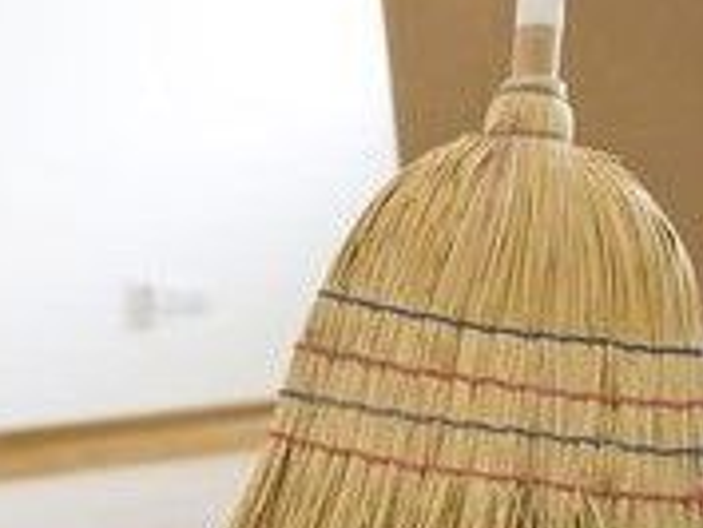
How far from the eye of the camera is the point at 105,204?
341cm

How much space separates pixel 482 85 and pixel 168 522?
2.27ft

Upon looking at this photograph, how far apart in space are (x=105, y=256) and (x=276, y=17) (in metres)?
0.65

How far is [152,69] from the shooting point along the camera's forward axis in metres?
3.52

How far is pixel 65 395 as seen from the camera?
10.8 feet

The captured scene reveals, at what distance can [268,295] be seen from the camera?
3527 millimetres

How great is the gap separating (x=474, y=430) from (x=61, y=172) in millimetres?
2814

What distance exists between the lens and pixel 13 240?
331cm

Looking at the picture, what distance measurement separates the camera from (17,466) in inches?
123

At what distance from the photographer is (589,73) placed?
1443 millimetres

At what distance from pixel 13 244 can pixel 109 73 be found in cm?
41

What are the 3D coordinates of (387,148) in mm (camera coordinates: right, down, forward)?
(72, -245, 3774)

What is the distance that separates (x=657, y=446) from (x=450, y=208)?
0.12 m

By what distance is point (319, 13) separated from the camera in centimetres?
372

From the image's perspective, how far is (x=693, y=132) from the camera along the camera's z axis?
1.42 metres

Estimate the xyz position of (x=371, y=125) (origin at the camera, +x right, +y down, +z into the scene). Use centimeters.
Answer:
(4, -29, 372)

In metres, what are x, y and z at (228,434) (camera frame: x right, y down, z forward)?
(-0.23, 0.32, 3.30)

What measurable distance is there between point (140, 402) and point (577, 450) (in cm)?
279
